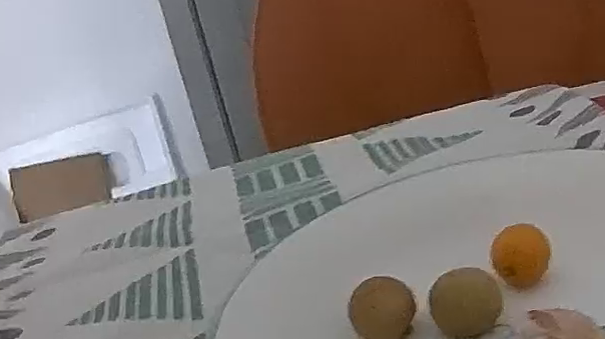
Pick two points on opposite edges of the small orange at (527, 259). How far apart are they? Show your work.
Real size ≈ 2.5 cm
Edge pixels: (500, 232), (543, 275)
Size in the image = sqrt((543 - 500)^2 + (275 - 232)^2) = 61 px
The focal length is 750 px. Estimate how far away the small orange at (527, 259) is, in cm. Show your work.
Depth = focal length * real size / size in the image = 750 * 2.5 / 61 = 30.7 cm
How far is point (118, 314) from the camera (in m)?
0.365
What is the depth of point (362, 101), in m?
0.724
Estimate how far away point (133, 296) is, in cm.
37.9
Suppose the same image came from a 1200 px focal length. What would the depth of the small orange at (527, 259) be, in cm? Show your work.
Depth = focal length * real size / size in the image = 1200 * 2.5 / 61 = 49.2 cm
